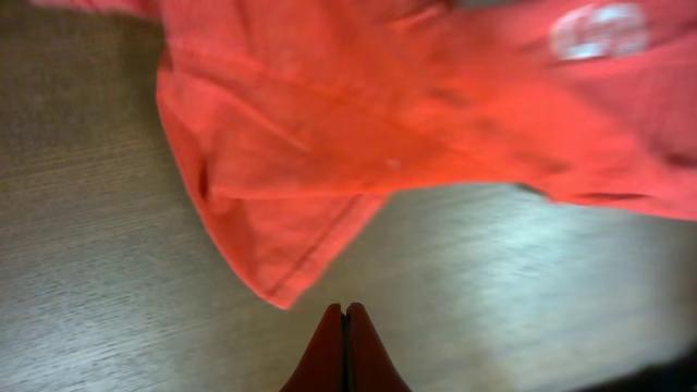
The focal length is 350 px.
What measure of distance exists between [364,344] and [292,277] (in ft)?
0.46

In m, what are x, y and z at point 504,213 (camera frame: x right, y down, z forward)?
(0.097, 0.011, 0.221)

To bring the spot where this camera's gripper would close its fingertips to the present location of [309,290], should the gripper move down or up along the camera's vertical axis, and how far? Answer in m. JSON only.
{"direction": "down", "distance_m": 0.022}

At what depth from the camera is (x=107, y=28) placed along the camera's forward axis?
0.527 feet

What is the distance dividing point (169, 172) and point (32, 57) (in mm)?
75

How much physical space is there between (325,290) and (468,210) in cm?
10.0

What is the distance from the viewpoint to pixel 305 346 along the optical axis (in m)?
0.22

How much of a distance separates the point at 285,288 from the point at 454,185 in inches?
4.56

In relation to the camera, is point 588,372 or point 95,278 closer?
point 95,278

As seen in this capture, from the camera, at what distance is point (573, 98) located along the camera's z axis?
0.20 metres

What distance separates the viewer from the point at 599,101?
206 mm

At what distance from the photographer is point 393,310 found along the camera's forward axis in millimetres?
226

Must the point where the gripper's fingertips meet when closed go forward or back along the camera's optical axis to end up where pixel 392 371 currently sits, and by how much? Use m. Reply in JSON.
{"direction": "back", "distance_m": 0.034}

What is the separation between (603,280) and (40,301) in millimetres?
351

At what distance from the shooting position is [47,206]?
17.6 cm

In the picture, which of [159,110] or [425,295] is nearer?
[159,110]

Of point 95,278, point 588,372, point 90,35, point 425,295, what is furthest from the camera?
point 588,372

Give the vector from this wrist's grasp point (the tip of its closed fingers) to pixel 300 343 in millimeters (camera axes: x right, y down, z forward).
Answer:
(-30, 58, 126)

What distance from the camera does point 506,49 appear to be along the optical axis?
0.19m

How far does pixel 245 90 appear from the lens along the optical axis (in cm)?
17.4

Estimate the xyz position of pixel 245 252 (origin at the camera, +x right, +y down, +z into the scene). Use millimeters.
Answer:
(-57, 30, 194)

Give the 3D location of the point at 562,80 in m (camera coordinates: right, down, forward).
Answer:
(0.120, -0.066, 0.198)

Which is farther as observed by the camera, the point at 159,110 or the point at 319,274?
the point at 319,274

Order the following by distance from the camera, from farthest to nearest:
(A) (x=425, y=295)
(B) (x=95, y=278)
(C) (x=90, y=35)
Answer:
(A) (x=425, y=295) > (B) (x=95, y=278) > (C) (x=90, y=35)

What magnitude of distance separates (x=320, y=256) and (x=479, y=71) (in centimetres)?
13.3

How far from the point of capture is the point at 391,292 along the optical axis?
222 millimetres

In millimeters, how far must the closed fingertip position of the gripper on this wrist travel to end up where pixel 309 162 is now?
106
